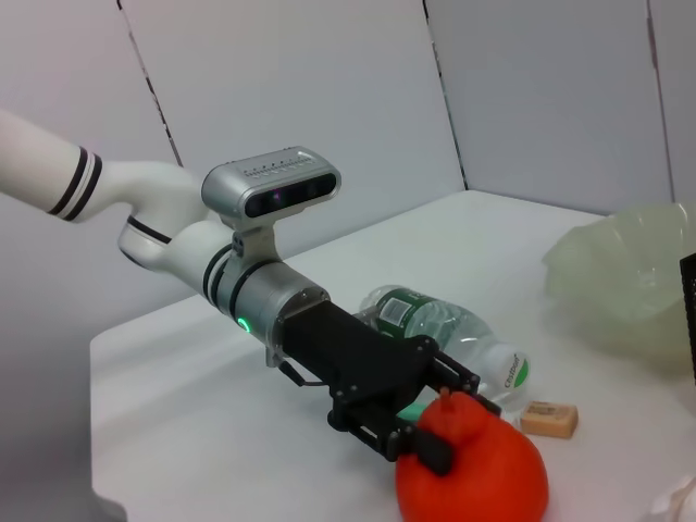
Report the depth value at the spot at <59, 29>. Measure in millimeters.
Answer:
807
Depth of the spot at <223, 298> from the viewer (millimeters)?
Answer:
490
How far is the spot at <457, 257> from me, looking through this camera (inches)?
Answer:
30.9
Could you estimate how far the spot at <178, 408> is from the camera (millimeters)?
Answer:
620
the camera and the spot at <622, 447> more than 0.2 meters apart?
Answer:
yes
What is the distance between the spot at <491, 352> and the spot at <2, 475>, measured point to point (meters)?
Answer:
0.767
